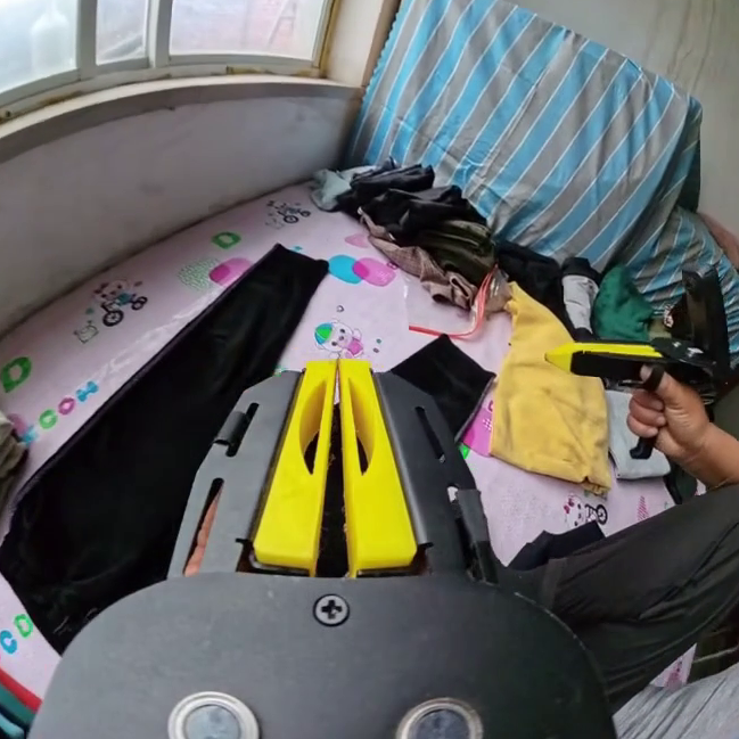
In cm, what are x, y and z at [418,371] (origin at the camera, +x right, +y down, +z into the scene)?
(13.8, 0.6, 90.2)

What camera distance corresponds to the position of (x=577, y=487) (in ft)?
2.78

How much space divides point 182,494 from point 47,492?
291mm

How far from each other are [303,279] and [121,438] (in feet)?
2.31

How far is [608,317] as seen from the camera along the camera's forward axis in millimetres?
1210

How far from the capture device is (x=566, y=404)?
91.0 cm

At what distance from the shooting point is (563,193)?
113.5 cm

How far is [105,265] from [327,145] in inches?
48.91

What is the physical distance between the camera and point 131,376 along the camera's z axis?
60.9cm

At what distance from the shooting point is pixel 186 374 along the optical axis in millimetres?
676

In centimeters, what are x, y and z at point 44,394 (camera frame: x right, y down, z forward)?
(-77.3, 6.4, 51.4)

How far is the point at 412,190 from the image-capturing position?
114.8 centimetres

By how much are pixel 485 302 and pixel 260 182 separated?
1069 millimetres

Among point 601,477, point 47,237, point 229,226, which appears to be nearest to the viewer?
point 47,237

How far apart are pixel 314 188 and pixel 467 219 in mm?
770

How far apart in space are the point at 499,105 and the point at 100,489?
6.053 feet

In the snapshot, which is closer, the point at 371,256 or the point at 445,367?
the point at 445,367

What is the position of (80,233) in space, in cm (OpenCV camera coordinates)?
(-82.9, -40.3, 63.7)

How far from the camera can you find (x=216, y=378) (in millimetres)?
688

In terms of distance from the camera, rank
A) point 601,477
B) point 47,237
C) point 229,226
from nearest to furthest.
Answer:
1. point 47,237
2. point 601,477
3. point 229,226

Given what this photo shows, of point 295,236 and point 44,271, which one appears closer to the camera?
point 44,271

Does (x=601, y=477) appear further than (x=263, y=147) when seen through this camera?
No

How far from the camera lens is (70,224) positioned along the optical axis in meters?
0.59
